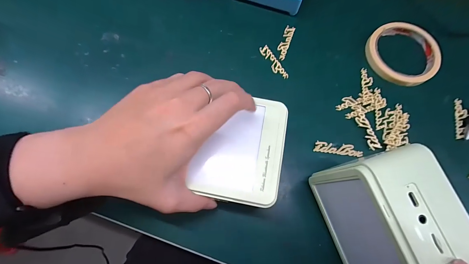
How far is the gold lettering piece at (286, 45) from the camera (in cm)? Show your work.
Opposite edges: (291, 26), (279, 60)
True size ≈ 4.9 cm
Apparent size = √((291 − 279)² + (60 − 26)²) = 36 px
Focal length ≈ 230 px
Distance = focal length × true size / apparent size = 230 × 4.9 / 36 = 31.3 cm
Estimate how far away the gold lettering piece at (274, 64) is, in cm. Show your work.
Opposite edges: (262, 46), (284, 79)
True size ≈ 5.2 cm
Apparent size = √((284 − 262)² + (79 − 46)²) = 40 px
Distance = focal length × true size / apparent size = 230 × 5.2 / 40 = 29.9 cm
